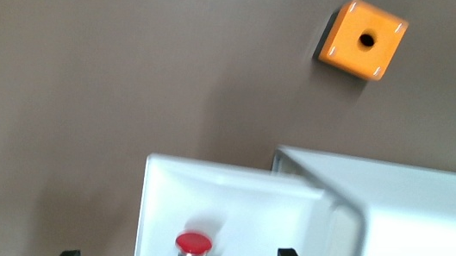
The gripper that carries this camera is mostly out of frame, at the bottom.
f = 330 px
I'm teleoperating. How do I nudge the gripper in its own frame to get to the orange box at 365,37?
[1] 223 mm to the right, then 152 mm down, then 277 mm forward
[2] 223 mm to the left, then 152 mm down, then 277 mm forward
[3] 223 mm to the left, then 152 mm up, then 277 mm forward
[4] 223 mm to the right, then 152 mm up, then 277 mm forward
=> 4
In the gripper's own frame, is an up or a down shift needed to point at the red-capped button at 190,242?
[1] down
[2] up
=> 1
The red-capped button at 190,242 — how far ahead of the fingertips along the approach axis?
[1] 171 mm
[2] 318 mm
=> 1
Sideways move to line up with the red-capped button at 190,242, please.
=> 2 mm to the right.
